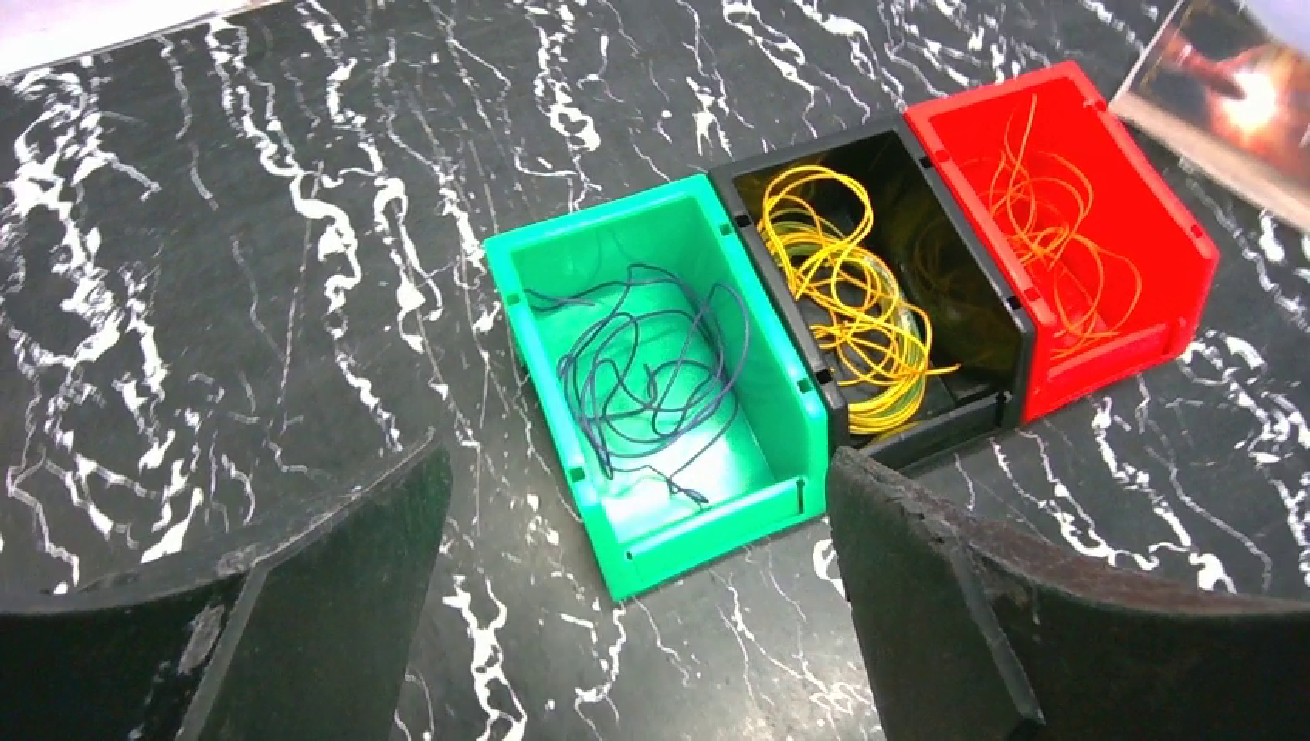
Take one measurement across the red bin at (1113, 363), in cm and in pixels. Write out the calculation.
Real size ≈ 18.3 cm
Edges: (1020, 76), (1132, 373)
Size in pixels = √((1132 - 1020)² + (373 - 76)²) = 317 px
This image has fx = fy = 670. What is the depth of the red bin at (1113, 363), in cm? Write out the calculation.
Depth = focal length · real size / size in pixels = 670 · 18.3 / 317 = 38.7 cm
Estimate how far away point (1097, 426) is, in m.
0.400
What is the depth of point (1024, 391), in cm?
35.1
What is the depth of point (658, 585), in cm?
35.3
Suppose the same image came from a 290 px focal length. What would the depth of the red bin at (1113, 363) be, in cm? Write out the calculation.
Depth = focal length · real size / size in pixels = 290 · 18.3 / 317 = 16.7 cm
